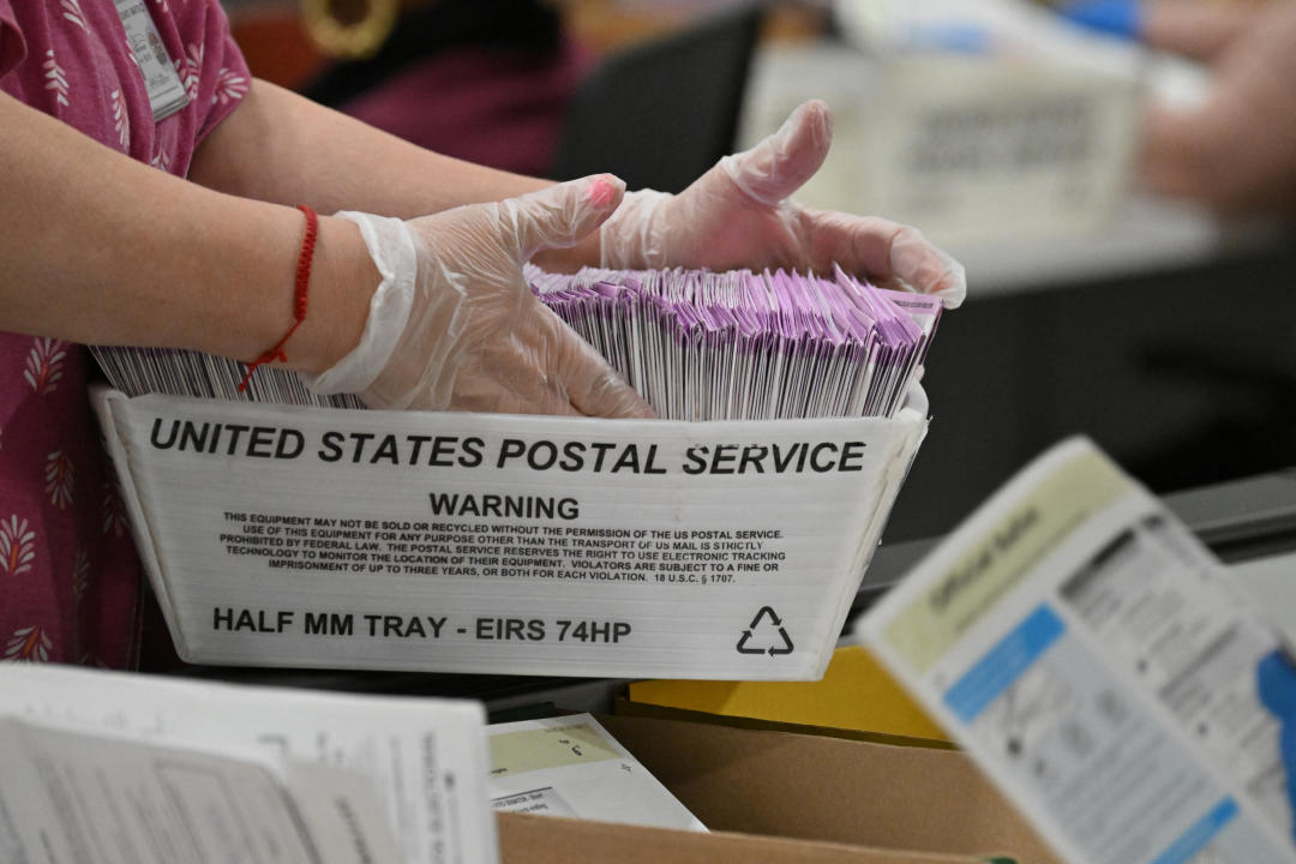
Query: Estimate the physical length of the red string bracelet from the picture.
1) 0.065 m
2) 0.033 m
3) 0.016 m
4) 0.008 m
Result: 1
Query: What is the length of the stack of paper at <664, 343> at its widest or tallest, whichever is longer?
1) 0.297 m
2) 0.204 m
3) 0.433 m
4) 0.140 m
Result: 1
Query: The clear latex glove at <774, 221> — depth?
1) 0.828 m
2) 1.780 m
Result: 1
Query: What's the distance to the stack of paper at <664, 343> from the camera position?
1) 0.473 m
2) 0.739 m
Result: 2
